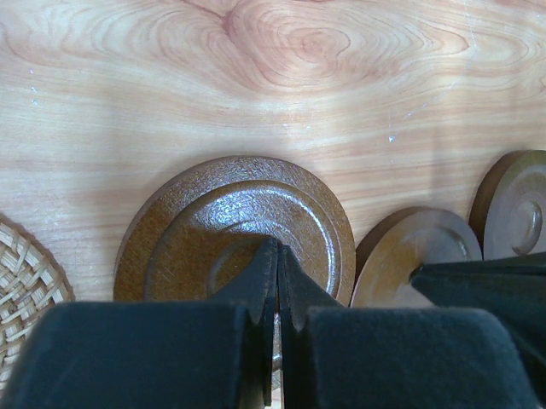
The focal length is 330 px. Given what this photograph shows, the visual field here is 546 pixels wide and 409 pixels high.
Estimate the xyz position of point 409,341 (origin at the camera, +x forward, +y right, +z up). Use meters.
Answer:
(0.032, 0.013, -0.013)

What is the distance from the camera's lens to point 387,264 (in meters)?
0.18

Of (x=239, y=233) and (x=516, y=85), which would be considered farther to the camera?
(x=516, y=85)

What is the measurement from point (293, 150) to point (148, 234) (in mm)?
74

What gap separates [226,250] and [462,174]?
0.533 ft

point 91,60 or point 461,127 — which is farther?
point 461,127

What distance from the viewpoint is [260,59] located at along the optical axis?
0.467 ft

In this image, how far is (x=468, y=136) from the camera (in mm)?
209

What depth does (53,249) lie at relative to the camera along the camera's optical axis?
4.66 inches

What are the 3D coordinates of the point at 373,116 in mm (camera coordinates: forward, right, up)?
(173, 49, 48)

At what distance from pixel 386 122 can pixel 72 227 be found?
0.15 metres

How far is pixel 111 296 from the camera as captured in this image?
12.9 centimetres

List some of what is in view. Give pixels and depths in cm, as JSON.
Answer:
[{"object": "woven tan coaster", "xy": [21, 282], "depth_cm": 11.2}]

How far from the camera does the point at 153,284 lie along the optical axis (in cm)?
12.5

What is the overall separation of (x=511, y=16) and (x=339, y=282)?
20.4 cm

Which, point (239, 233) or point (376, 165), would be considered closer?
point (239, 233)

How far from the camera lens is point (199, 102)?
0.13 metres

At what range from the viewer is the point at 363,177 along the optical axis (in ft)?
0.58
